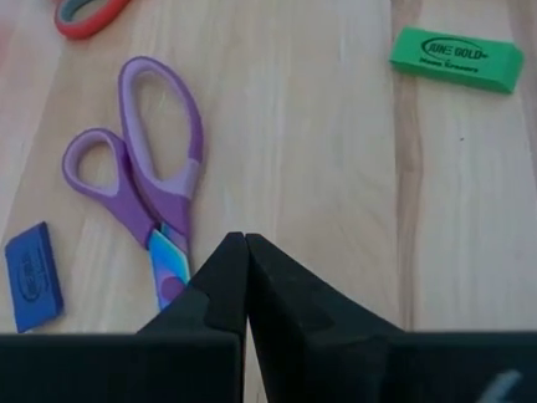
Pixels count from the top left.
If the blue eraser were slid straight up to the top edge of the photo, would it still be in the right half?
no
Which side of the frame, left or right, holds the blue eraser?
left
